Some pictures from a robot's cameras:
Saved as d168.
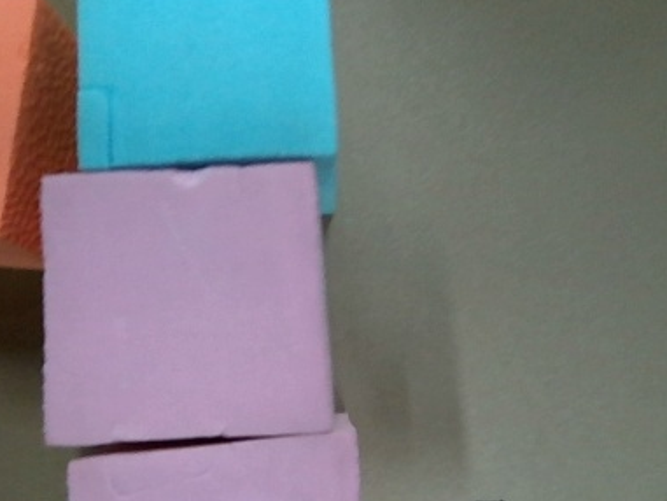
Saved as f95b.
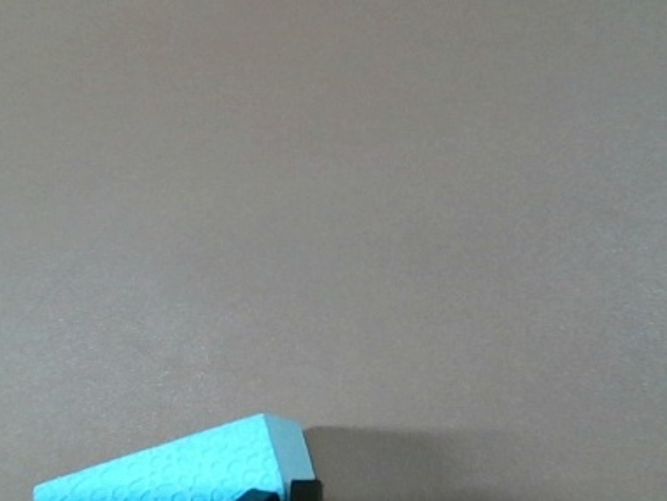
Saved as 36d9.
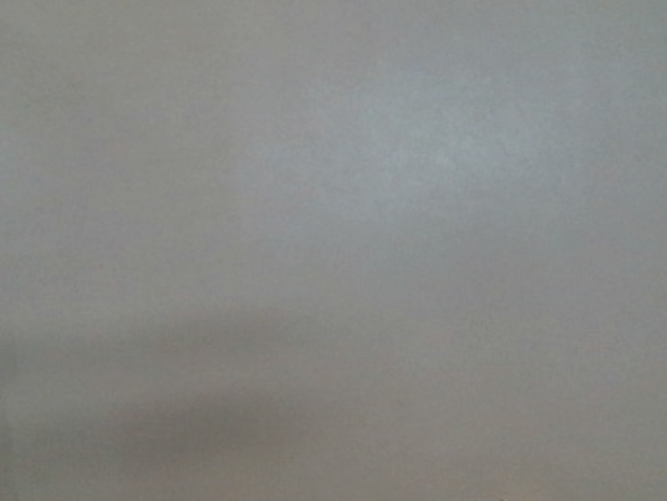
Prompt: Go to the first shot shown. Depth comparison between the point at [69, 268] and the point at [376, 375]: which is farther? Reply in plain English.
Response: That would be the point at [376, 375].

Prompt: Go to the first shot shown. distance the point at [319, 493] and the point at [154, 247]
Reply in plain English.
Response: Best guess: 2.4 inches.

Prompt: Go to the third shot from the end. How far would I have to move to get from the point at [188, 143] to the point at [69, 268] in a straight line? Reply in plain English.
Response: Roughly 1.5 inches in a straight line.

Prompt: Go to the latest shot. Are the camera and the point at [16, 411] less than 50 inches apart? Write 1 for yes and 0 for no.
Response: 1

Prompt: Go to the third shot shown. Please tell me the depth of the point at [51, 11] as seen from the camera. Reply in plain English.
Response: I'd say 24.9 inches.

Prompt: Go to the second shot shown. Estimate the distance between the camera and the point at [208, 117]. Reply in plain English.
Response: It's roughly 10.2 inches from the lens.

